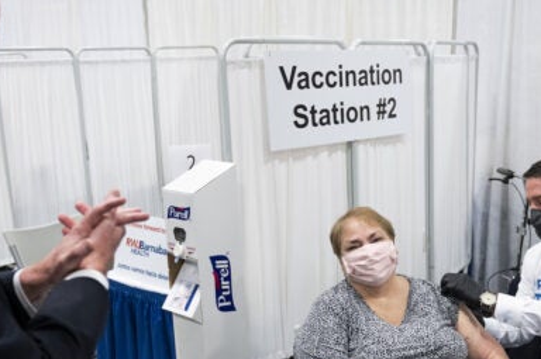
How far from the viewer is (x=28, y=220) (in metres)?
4.89

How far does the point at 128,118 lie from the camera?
443cm

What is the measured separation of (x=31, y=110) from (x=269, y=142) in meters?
2.65

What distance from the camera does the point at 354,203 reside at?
9.65ft

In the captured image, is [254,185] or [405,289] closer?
[405,289]

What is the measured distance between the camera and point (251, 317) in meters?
2.74

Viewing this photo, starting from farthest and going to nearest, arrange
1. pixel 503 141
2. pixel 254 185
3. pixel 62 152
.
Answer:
1. pixel 62 152
2. pixel 503 141
3. pixel 254 185

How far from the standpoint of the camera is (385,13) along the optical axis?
4506mm

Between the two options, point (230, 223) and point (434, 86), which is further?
point (434, 86)

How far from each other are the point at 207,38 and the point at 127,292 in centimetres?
334

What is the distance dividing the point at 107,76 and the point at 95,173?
0.62m

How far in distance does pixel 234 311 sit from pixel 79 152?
2.67 metres

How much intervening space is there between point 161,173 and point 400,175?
158 cm

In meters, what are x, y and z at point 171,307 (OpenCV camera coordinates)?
(-0.33, 0.43, 2.36)

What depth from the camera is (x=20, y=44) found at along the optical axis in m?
7.62

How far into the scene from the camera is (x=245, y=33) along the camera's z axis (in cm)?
550

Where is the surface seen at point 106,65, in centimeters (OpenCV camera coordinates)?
(-99, -69, 440)

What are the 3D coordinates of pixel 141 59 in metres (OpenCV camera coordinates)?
(-0.77, -0.72, 4.37)

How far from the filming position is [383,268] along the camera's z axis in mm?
2079

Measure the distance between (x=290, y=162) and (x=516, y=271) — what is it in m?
1.52

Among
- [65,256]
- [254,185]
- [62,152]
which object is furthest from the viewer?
[62,152]

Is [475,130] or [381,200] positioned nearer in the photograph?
[381,200]

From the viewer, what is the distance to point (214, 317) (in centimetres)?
236
